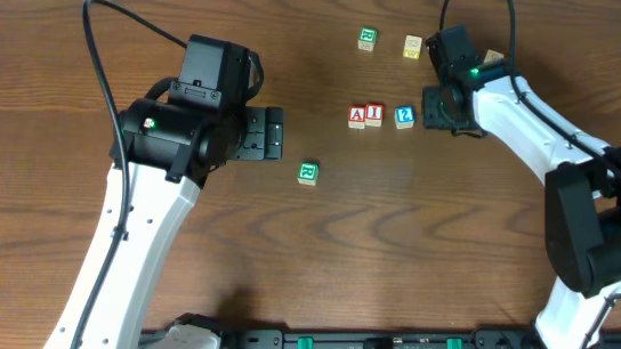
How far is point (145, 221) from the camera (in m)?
0.416
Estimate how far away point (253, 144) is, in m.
0.624
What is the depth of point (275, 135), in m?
0.644
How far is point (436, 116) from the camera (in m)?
0.827
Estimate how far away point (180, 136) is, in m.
0.438
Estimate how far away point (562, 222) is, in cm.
48.2
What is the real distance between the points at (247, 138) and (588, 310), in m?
0.429
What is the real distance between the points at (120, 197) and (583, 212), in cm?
39.8
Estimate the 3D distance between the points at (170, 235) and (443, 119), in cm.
48.9
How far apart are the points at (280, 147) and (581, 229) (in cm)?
35.5
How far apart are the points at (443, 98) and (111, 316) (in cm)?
53.5
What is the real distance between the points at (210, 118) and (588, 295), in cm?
39.6
